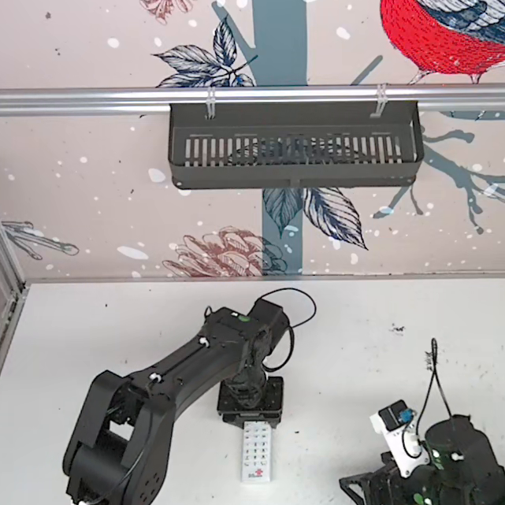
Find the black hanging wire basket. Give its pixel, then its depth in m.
(208, 149), 0.973 m
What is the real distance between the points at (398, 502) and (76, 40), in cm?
85.4
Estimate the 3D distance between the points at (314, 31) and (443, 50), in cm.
21.3
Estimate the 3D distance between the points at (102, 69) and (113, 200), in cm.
27.0
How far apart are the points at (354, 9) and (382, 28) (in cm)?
5.3
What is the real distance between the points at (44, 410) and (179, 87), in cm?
62.4
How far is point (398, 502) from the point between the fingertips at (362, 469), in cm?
10.8
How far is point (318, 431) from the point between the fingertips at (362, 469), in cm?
17.3
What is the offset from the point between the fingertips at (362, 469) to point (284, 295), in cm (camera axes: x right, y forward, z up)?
-11.1, 5.2, 25.8
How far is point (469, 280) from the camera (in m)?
1.260
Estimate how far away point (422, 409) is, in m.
0.738
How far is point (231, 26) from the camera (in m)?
0.910
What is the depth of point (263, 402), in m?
0.885
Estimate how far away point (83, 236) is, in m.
1.233
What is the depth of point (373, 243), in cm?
124.4
